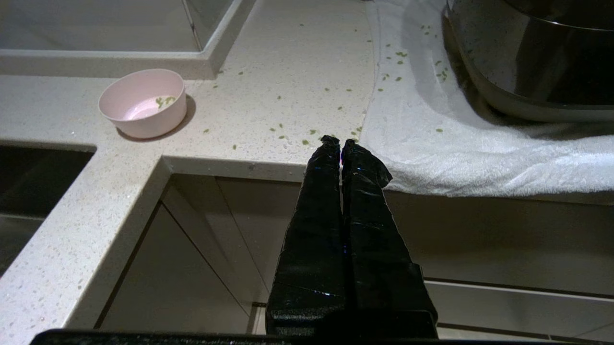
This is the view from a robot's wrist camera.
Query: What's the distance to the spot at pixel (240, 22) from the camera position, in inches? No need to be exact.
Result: 25 in.
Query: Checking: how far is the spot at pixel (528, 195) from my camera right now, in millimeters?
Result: 411 mm.
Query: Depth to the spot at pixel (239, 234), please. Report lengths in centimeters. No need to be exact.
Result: 63 cm.
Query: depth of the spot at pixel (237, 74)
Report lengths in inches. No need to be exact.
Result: 21 in.
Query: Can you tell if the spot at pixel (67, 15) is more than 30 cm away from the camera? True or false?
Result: True.
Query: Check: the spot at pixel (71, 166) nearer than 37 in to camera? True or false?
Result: True.
